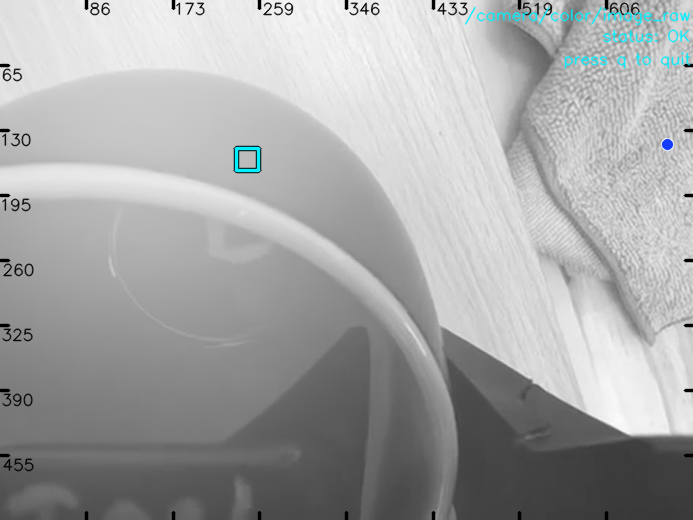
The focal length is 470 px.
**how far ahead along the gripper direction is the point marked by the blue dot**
0.129 m

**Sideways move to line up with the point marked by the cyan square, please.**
0.025 m to the left

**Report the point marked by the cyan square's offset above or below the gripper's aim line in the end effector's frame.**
0.046 m up

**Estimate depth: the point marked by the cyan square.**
0.065 m

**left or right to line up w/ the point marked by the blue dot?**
right

